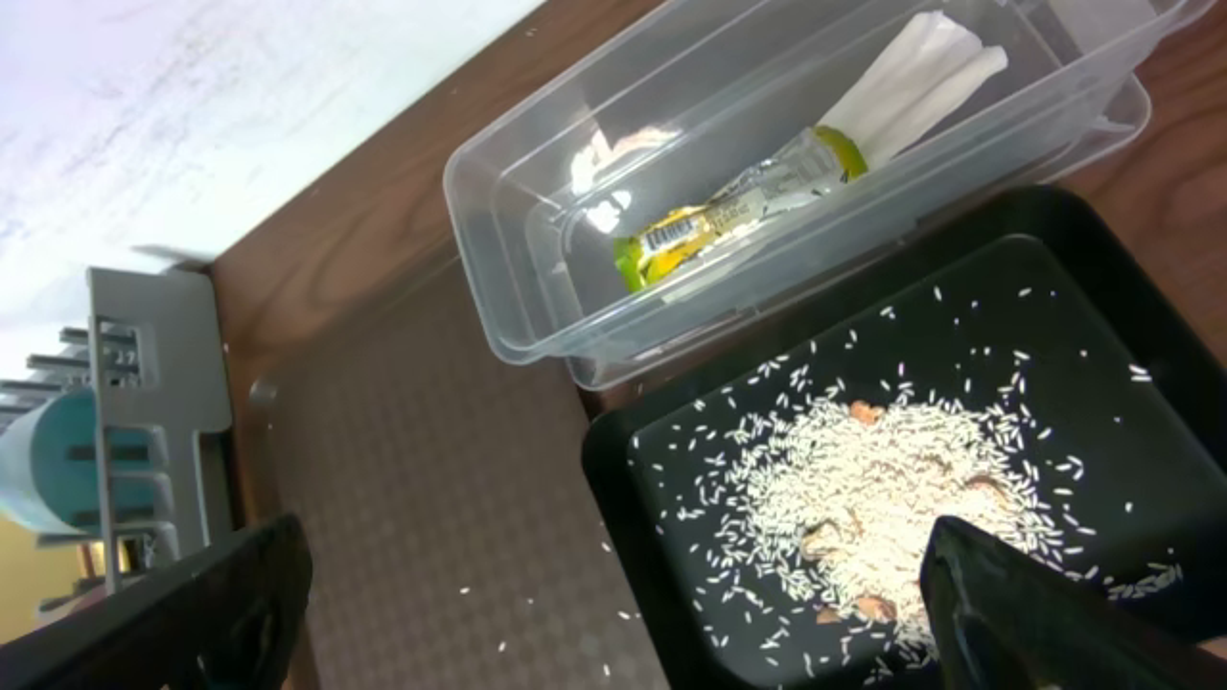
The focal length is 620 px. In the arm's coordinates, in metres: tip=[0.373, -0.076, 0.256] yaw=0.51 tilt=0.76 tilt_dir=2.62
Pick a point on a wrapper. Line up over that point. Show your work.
Wrapper: at (739, 202)
Where the gripper would land: (828, 500)
Gap right in the picture ≈ -0.028 m
Gap up in the picture ≈ 0.150 m
Picture right, in the arm's axes = (cos(yaw), sin(yaw)) = (cos(0.51), sin(0.51)) = (0.873, 0.488)
Picture up, in the arm's axes = (-sin(yaw), cos(yaw)) = (-0.488, 0.873)
Move = gap right × picture right + gap up × picture up = -0.028 × (0.873, 0.488) + 0.150 × (-0.488, 0.873) = (-0.098, 0.117) m
New position = tip + move = (0.373, -0.076) + (-0.098, 0.117) = (0.275, 0.041) m
Distance to move = √((-0.098)² + 0.117²) = 0.153 m
Lined up before the move (within 0.02 m)? 0.153 ≥ 0.02, so no
